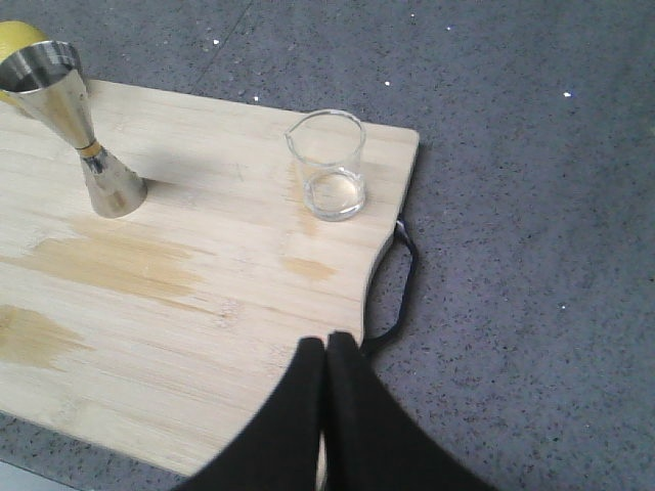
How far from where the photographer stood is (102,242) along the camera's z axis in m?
0.35

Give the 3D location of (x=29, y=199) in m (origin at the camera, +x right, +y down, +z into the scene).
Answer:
(-0.224, -0.026, 0.374)

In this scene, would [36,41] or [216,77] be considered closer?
[36,41]

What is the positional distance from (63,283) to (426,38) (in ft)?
1.25

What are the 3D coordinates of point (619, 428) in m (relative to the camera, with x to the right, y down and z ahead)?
(0.155, 0.104, 0.272)

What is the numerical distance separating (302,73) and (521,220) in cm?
24.3

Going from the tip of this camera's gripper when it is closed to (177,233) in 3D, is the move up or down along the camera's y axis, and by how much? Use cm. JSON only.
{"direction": "up", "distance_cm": 3.2}

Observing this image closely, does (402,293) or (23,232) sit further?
(23,232)

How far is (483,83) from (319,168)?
192mm

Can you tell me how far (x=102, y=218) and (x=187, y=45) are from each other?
23.2cm

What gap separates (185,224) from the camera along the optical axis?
0.35 m

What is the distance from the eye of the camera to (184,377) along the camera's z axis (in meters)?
0.28

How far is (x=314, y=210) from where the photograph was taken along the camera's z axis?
1.140ft

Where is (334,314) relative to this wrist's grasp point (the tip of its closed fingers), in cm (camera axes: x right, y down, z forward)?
(0.1, 1.6, 18.4)

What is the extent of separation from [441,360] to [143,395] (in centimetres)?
17.1

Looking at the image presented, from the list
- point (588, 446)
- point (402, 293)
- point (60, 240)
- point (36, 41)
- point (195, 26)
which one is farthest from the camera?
point (195, 26)

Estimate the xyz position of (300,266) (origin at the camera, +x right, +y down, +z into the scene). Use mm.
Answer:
(-20, 21, 323)

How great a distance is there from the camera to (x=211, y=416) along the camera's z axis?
27.0 cm

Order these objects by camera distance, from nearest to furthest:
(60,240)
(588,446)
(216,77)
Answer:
(588,446)
(60,240)
(216,77)

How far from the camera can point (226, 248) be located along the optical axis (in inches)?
13.25

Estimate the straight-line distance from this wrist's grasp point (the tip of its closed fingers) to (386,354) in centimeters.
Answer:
19.3

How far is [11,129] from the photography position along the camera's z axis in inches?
16.51

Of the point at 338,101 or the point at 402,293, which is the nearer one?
the point at 402,293

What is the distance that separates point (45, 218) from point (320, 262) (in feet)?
0.67

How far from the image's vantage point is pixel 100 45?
1.691 ft

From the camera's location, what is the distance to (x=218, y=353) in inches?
11.48

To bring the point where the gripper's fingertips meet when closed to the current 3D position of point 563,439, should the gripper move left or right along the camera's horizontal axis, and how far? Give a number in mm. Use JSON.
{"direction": "right", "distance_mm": 123}
